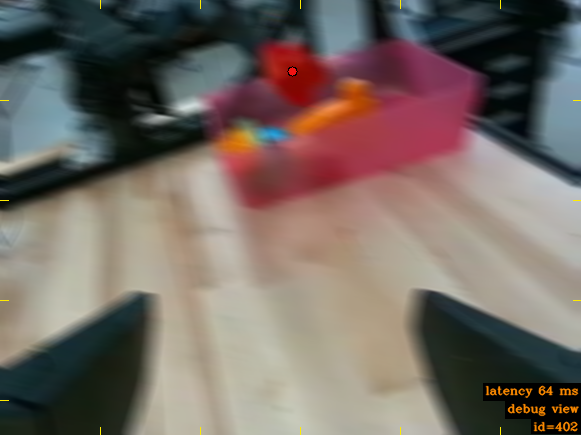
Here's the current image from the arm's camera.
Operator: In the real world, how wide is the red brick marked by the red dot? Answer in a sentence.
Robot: Width-wise, the red brick marked by the red dot comes in at 4.0 centimeters.
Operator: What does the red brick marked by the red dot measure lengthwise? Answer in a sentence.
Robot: Physically, the red brick marked by the red dot is about 6.0 centimeters in length.
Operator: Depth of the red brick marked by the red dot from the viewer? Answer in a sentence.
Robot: From the viewpoint of this photo, the red brick marked by the red dot is 37.6 centimeters away.
